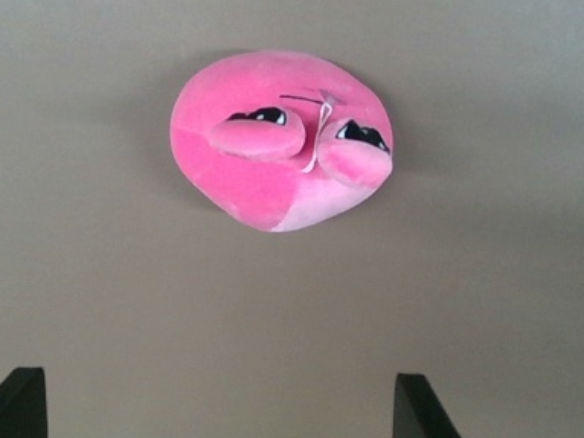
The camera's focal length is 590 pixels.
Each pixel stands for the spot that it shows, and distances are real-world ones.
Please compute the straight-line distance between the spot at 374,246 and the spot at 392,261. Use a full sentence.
The segment joining the spot at 374,246 and the spot at 392,261 has a length of 1.0 inches.

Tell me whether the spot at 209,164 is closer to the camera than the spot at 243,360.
Yes

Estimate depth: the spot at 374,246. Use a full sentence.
The spot at 374,246 lies at roughly 23.7 inches from the camera.

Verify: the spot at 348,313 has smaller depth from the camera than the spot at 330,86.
No

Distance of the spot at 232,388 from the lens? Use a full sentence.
Seen from the camera, the spot at 232,388 lies at a depth of 25.7 inches.

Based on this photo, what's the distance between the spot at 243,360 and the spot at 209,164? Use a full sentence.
The direct distance between the spot at 243,360 and the spot at 209,164 works out to 10.6 inches.

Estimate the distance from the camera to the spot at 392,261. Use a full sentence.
From where the picture was taken, the spot at 392,261 is about 23.9 inches away.

